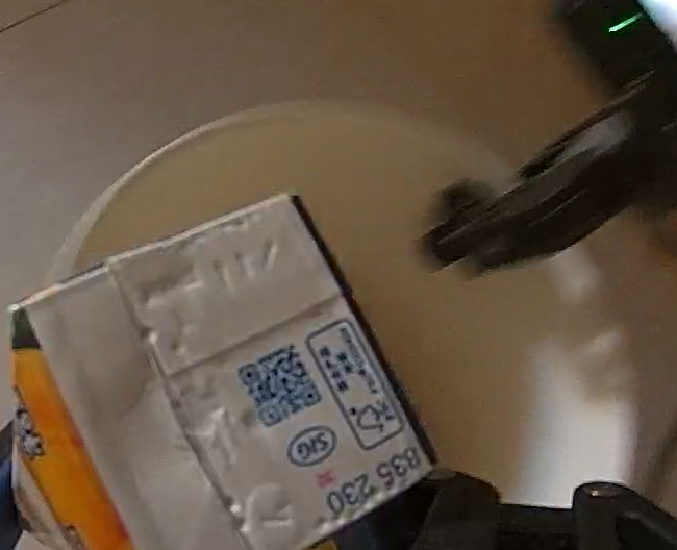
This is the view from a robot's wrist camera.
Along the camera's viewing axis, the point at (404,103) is 67.5 centimeters out.
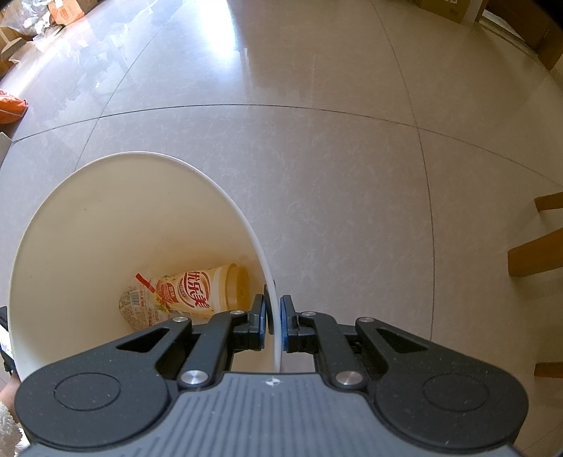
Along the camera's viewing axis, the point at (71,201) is 13.9 centimeters out.
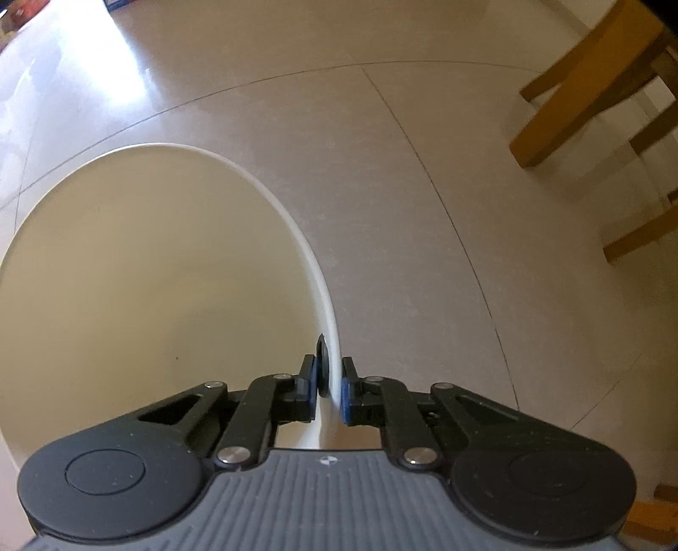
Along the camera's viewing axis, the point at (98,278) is 16.8 centimeters out.
